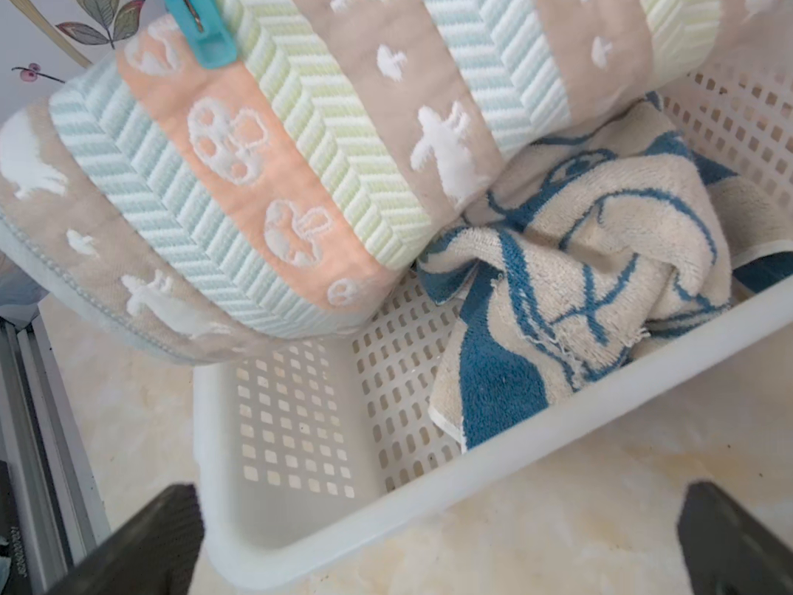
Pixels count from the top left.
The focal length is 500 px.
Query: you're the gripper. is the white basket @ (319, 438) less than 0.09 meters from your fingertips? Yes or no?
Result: no
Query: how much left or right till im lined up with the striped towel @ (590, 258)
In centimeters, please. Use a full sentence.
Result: The left/right gap between the gripper fingers and the striped towel @ (590, 258) measures 6.5 centimeters to the right.
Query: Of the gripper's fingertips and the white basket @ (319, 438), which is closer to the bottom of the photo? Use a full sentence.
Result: The gripper's fingertips are nearer the bottom of the photo than the white basket @ (319, 438).
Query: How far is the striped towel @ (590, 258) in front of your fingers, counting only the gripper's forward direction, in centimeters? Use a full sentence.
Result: Measured along the approach axis, the fingertips are short of the striped towel @ (590, 258) by 13.0 centimeters.
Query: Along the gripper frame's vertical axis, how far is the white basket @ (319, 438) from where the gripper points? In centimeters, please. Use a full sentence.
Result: The TCP, moving up or down in the end effector's frame to center on the white basket @ (319, 438), needs to go 13.5 centimeters down.
